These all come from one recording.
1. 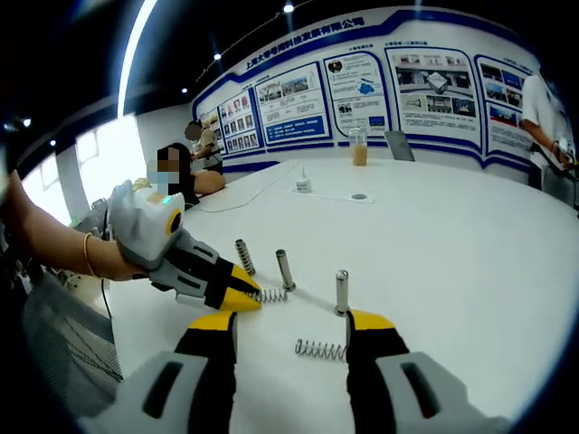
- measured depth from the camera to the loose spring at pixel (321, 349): 15.1cm
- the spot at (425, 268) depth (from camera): 21.2cm
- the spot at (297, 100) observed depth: 218.6cm
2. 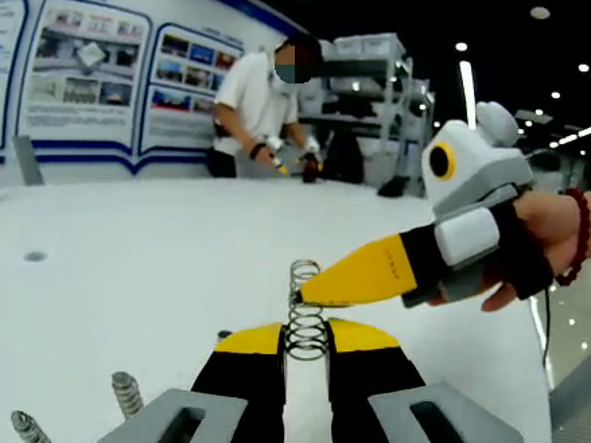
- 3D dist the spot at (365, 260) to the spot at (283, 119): 159.4cm
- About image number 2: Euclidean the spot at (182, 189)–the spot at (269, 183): 49.8cm
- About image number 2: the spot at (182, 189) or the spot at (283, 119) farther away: The spot at (283, 119)
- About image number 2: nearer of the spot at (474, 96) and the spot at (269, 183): The spot at (269, 183)
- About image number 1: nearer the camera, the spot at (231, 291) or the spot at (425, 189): The spot at (231, 291)
